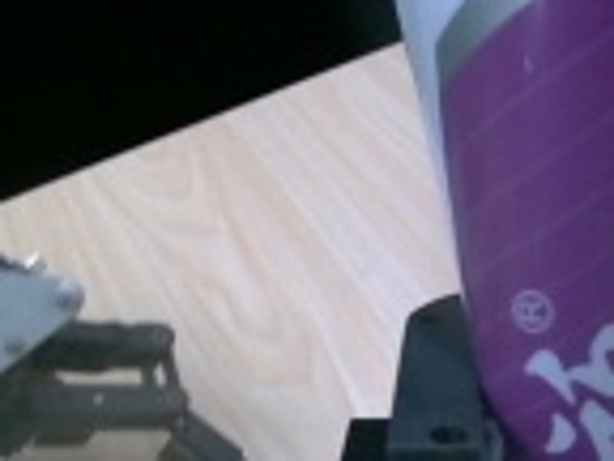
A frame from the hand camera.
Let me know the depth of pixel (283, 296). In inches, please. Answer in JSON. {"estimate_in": 16.5}
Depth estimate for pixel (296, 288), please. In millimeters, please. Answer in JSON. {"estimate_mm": 423}
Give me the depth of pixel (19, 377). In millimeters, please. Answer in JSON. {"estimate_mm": 292}
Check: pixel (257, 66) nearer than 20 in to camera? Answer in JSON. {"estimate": false}
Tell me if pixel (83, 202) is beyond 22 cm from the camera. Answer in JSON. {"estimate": true}
